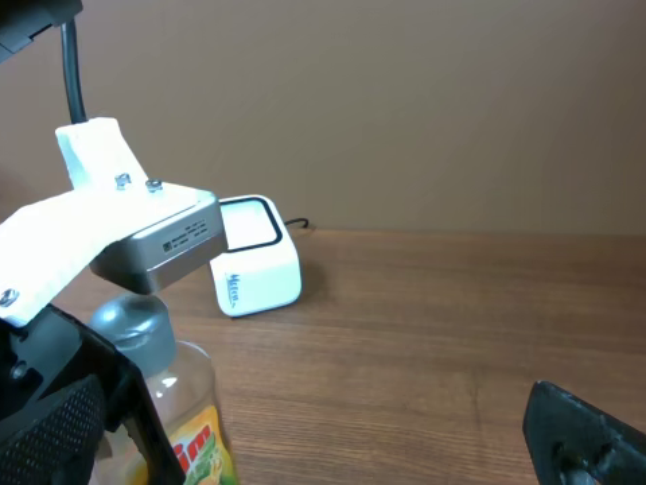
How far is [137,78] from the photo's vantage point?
0.58 meters

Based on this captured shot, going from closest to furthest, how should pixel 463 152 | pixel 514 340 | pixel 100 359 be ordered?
pixel 100 359 < pixel 514 340 < pixel 463 152

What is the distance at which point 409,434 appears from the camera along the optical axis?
0.31 metres

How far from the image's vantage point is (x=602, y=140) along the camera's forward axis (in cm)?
53.8

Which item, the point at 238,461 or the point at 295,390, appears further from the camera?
the point at 295,390

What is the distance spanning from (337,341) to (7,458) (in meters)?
0.36

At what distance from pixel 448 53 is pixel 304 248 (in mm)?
299

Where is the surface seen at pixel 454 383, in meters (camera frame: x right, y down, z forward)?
(0.107, 0.115, 0.359)

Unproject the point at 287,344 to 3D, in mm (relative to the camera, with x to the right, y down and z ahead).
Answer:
(-34, 95, 410)

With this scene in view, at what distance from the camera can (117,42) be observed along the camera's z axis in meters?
0.56

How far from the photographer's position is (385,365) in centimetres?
37.9

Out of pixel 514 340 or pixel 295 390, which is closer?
pixel 295 390

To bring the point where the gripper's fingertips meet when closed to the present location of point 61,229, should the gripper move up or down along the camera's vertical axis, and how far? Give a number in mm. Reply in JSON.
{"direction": "up", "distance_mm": 39}

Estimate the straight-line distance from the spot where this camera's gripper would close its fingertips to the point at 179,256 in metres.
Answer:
0.08

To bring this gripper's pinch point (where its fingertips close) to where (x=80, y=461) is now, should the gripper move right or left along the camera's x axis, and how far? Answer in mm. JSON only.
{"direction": "left", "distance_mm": 46}

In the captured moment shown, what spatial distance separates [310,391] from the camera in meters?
0.35

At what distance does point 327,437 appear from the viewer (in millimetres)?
313

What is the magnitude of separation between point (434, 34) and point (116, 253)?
0.48m

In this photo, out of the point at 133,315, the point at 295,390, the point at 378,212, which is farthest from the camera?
the point at 378,212

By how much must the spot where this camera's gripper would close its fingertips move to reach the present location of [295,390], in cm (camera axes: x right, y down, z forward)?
(-2.0, 8.5, 26.0)

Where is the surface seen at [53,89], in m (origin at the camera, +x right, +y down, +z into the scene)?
(-0.382, -0.216, 0.605)

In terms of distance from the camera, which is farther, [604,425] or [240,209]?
[240,209]

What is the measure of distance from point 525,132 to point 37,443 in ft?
1.92

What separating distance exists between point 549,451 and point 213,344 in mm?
363

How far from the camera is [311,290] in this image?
49.3 cm

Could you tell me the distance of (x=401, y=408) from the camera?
33.5 cm

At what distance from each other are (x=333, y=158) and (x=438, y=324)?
27.2 cm
